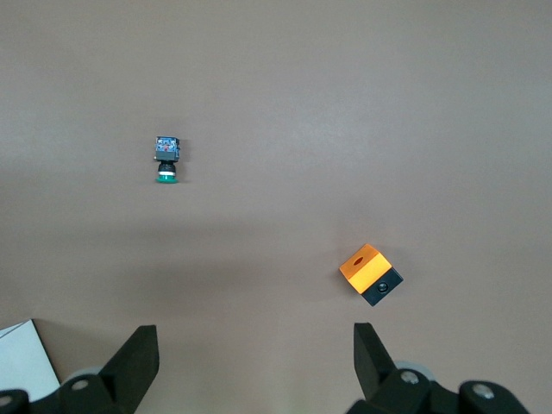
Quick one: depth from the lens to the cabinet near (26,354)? 23 inches.
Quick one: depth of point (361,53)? 23 inches.
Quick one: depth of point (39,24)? 22 inches.
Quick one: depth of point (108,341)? 25 inches.
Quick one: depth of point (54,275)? 24 inches.
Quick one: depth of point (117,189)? 24 inches.
